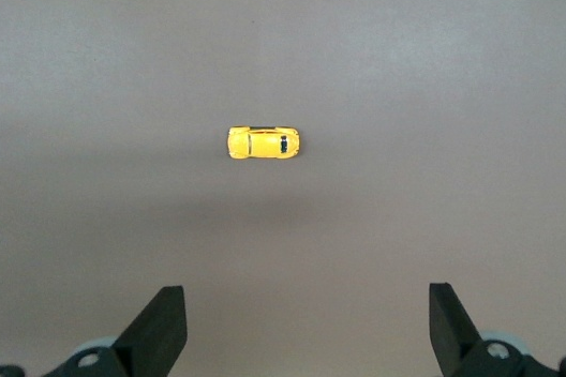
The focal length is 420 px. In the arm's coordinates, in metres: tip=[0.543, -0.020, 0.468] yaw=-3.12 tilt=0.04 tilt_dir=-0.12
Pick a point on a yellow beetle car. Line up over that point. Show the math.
Yellow beetle car: pixel (265, 144)
Spot straight below the gripper: (337, 144)
Offset right in the picture ~ -0.101 m
Offset up in the picture ~ 0.007 m
Picture right, in the arm's axes = (cos(yaw), sin(yaw)) = (cos(-3.12), sin(-3.12)) = (-1.000, -0.022)
Picture up, in the arm's axes = (-sin(yaw), cos(yaw)) = (0.022, -1.000)
Move = offset right * picture right + offset up * picture up = -0.101 * (-1.000, -0.022) + 0.007 * (0.022, -1.000) = (0.101, -0.005) m
Target = tip + move = (0.543, -0.020) + (0.101, -0.005) = (0.644, -0.025) m
Distance to move = sqrt(0.101**2 + (-0.005)**2) = 0.101 m
Already lined up (within 0.02 m)? 0.101 >= 0.02, so no
